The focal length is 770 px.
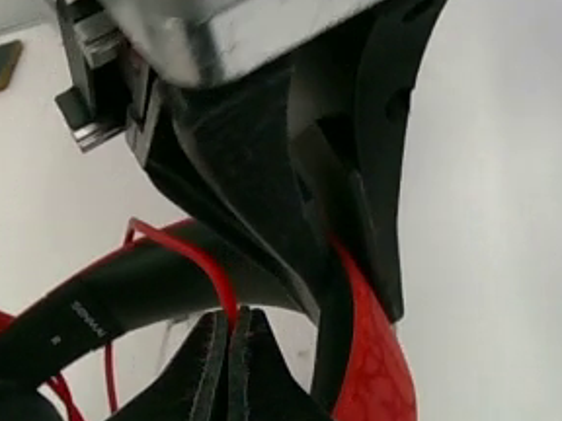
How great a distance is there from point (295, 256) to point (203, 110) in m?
0.060

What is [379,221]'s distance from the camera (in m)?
0.195

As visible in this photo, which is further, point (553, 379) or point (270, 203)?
point (553, 379)

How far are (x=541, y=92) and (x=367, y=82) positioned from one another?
38.9cm

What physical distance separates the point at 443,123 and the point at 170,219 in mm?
204

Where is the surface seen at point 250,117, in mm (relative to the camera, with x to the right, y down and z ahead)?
(-6, -17, 146)

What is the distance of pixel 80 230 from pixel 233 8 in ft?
1.751

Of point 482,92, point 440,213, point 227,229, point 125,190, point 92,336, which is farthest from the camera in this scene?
point 125,190

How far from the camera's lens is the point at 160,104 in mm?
156

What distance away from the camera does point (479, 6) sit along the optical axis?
0.594 metres

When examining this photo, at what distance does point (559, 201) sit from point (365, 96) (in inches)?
12.75

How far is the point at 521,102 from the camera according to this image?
1.689 ft

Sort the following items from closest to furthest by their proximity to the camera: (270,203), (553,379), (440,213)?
(270,203)
(553,379)
(440,213)

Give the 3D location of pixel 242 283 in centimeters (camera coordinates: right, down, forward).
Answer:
(-1.1, 2.2, 23.1)

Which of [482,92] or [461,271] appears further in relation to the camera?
[482,92]

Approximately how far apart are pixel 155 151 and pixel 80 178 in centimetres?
46.7

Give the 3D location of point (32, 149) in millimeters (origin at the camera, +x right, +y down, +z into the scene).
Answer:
(-223, -55, 687)

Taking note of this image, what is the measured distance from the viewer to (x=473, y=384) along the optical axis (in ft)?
1.316

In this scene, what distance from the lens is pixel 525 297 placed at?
0.423m

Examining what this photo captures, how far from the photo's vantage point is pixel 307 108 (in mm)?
181

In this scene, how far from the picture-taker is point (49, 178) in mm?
651

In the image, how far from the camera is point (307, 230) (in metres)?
0.183
